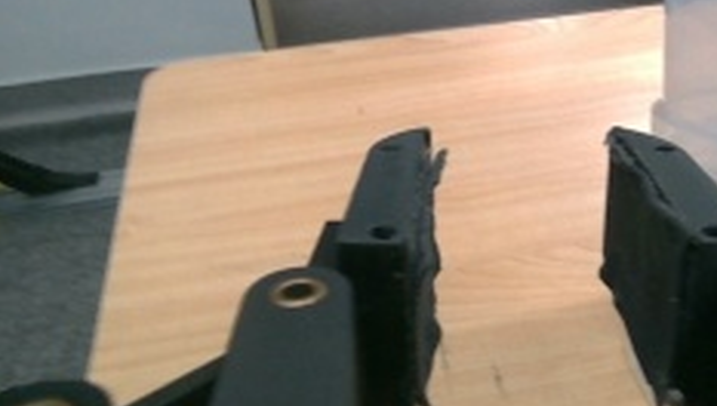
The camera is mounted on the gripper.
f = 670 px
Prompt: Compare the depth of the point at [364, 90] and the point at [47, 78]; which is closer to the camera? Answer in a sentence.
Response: The closer one is the point at [364, 90].

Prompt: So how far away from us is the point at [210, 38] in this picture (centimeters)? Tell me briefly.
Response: Depth: 148.2 cm.

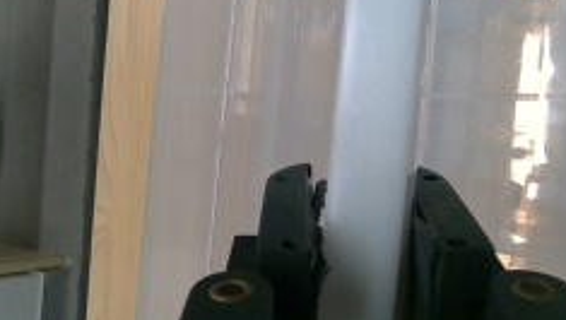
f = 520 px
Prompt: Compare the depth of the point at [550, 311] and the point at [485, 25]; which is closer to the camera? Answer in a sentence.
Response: The closer one is the point at [550, 311].

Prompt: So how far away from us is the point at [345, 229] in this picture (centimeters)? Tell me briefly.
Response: Depth: 9.2 cm.

